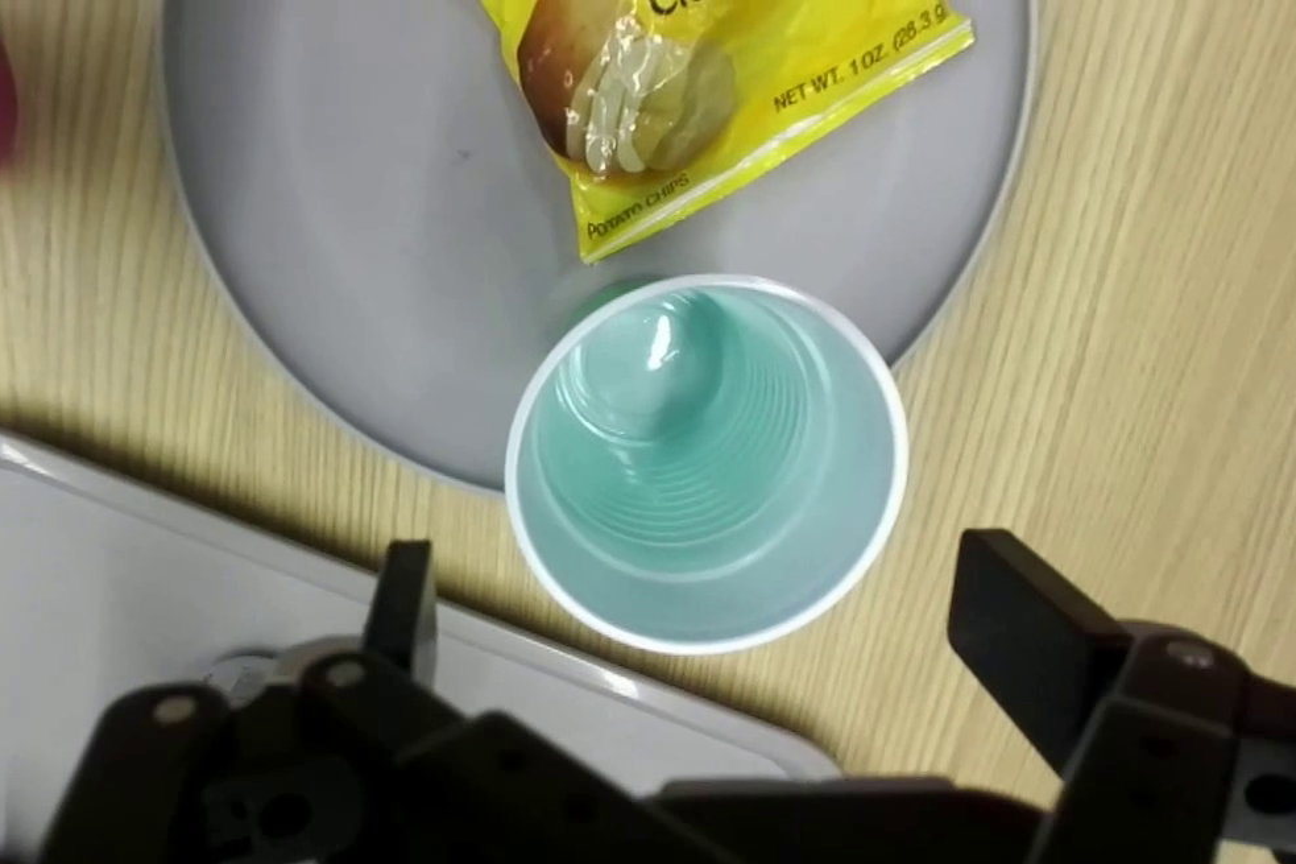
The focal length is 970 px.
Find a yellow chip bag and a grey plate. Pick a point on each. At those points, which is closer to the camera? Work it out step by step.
Yellow chip bag: at (683, 90), depth ≈ 27.4 cm
Grey plate: at (367, 173), depth ≈ 31.0 cm
Depths: 27.4 < 31.0
Closer to the camera: yellow chip bag
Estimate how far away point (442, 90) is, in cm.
30.2
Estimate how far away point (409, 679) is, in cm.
11.6
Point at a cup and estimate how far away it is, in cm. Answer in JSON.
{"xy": [707, 457], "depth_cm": 31.2}
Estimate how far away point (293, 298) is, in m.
0.32
